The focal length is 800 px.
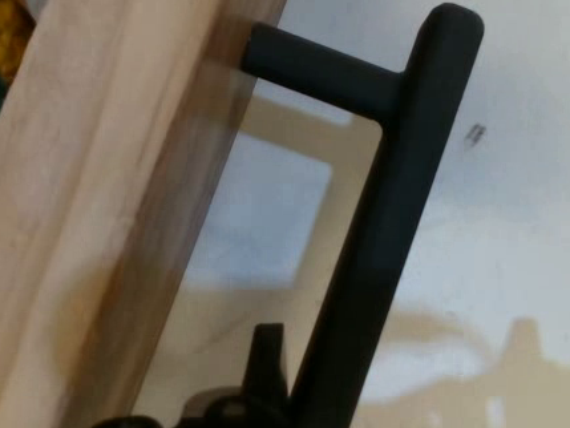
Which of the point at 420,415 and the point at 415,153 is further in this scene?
the point at 420,415

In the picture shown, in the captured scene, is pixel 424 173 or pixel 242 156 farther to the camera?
pixel 242 156

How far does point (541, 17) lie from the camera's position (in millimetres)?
271

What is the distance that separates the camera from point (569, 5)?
0.888ft

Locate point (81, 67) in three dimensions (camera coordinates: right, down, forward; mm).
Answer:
(-34, -25, 136)

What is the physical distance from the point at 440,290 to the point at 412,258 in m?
0.014

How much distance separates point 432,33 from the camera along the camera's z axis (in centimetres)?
17.5

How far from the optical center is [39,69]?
13.6 cm

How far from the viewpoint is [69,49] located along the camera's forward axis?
13.6cm

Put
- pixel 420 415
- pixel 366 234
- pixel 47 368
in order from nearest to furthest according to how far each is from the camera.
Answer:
pixel 47 368 → pixel 366 234 → pixel 420 415

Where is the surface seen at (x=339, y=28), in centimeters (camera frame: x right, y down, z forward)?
(1.8, -6.3, 27.0)

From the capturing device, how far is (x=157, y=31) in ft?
0.449

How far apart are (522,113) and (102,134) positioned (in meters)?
0.172

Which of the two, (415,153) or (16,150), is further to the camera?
(415,153)

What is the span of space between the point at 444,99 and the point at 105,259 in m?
0.081

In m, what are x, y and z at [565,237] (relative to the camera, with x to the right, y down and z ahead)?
(0.092, 0.008, 0.261)

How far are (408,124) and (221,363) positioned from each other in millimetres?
118

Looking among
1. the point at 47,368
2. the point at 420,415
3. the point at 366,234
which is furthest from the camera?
the point at 420,415

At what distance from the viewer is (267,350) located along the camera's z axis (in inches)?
6.23

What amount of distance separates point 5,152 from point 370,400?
0.509 ft

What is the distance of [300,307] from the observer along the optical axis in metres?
0.258

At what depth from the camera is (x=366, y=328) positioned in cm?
16.8

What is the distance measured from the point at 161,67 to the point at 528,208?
163 millimetres
